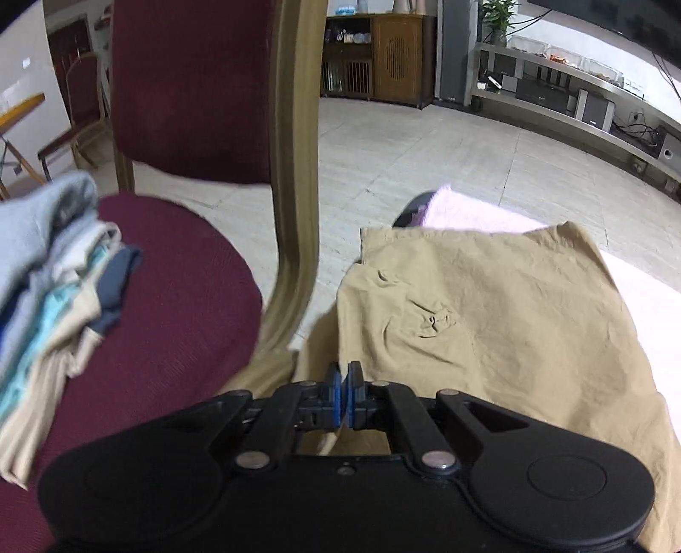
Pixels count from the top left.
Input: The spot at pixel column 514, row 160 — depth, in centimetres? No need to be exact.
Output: Approximately 120 centimetres.
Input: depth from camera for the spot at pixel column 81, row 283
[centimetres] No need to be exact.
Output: 18 centimetres from the camera.
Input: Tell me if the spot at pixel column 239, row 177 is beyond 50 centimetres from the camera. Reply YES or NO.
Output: NO
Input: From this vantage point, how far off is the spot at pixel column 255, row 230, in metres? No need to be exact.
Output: 0.93 metres, roughly.
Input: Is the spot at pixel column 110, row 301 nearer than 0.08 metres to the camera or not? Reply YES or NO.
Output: NO
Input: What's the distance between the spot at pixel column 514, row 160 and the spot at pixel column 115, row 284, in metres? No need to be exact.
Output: Around 1.49 metres, point to point.
